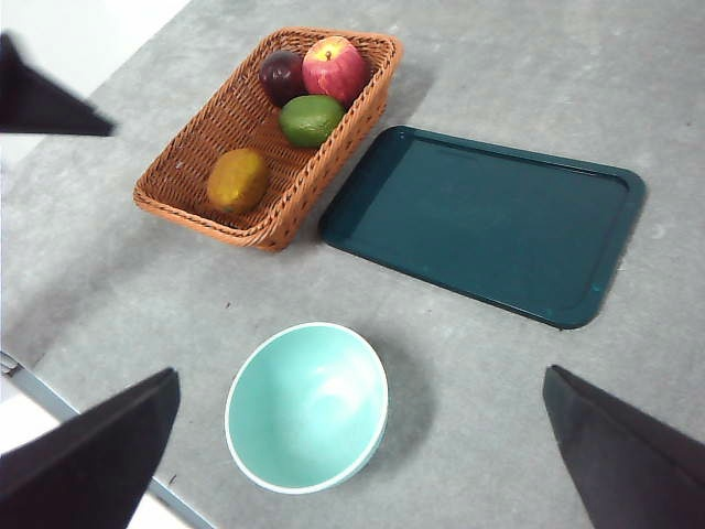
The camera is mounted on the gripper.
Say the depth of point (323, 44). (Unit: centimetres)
53.9 cm
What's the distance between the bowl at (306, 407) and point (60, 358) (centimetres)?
28.0 cm
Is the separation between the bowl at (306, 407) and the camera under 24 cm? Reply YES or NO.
NO
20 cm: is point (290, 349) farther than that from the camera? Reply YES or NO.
YES
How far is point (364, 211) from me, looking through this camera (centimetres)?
49.6 cm
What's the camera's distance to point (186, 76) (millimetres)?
735 mm
